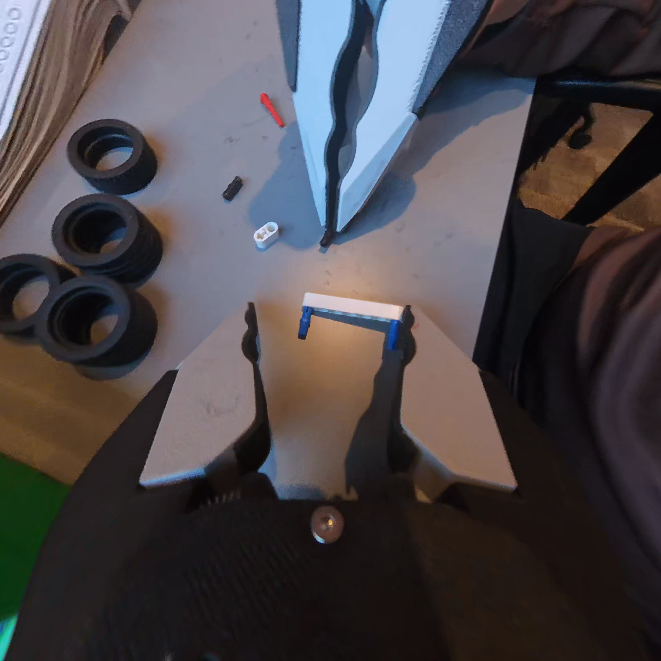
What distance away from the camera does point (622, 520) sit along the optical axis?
0.169 m

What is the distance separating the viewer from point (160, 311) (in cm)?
15.4

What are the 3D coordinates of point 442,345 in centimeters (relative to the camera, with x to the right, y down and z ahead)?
(4.0, 0.5, 10.0)

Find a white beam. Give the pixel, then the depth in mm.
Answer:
(352, 306), 150 mm

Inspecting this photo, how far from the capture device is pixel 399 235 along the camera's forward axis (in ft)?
0.566

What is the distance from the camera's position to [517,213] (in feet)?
0.949

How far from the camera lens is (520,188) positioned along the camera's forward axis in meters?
1.014

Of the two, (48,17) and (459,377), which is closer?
(459,377)

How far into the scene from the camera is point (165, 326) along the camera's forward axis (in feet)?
0.498

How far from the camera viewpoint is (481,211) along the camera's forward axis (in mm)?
180

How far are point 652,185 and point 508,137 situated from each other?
1457mm

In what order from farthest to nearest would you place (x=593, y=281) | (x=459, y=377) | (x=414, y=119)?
(x=593, y=281) > (x=414, y=119) > (x=459, y=377)

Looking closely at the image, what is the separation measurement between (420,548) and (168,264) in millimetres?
174

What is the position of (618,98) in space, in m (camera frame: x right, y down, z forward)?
(0.227, -0.183, 0.219)

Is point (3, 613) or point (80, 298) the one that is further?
point (80, 298)

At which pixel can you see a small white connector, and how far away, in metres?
(266, 234), 0.160 metres

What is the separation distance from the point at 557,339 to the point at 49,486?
31.5 centimetres

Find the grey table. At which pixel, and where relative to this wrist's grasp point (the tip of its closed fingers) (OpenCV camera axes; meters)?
(429, 232), offset (0.062, -0.046, 0.022)

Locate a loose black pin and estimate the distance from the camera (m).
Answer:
(232, 187), 0.168 m

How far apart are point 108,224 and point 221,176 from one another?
7.0cm

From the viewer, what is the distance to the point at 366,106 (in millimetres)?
125
